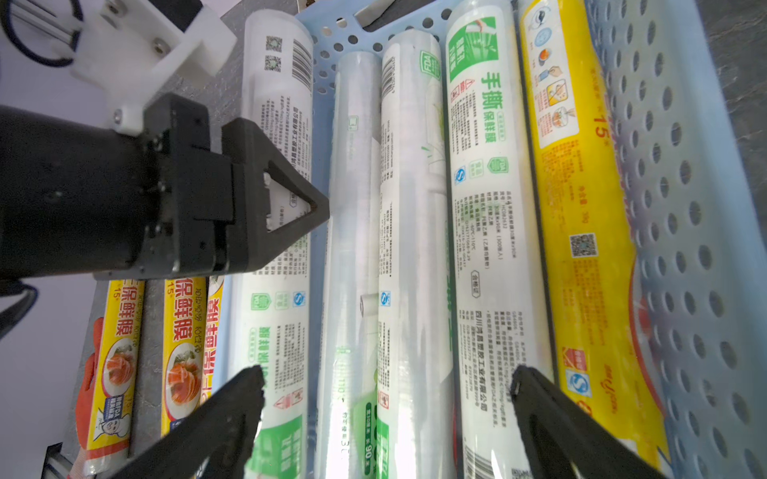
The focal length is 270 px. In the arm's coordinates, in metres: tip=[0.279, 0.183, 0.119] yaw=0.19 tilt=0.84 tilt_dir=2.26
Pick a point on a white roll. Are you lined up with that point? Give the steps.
White roll: pixel (414, 315)
Spot straight below the gripper: (439, 358)
Offset right in the image ≈ -0.012 m
Offset up in the image ≈ 0.022 m
Image right, in the arm's axes = (cos(yaw), sin(yaw)) = (cos(0.19), sin(0.19)) = (0.982, 0.189)
Image up, in the arm's axes = (-sin(yaw), cos(yaw)) = (-0.189, 0.982)
Move = offset right × image right + offset up × image up = -0.012 × (0.982, 0.189) + 0.022 × (-0.189, 0.982) = (-0.016, 0.019) m
Goal = tip + move = (0.279, 0.183) + (-0.016, 0.019) = (0.263, 0.202) m
Distance to move = √((-0.016)² + 0.019²) = 0.025 m
Lined up (within 0.02 m)? 0.025 ≥ 0.02, so no
